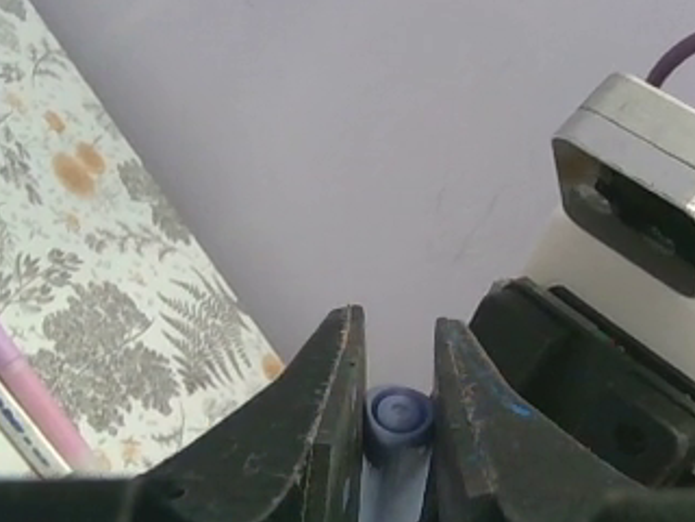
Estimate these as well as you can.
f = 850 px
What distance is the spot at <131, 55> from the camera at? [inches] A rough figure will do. approx. 32 inches
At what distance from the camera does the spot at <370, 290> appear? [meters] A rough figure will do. approx. 0.78 meters
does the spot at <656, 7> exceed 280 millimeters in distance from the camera yes
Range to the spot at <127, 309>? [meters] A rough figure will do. approx. 0.62 meters
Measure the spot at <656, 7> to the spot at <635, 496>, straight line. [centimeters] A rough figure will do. approx. 73 centimeters
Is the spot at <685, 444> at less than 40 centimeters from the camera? yes
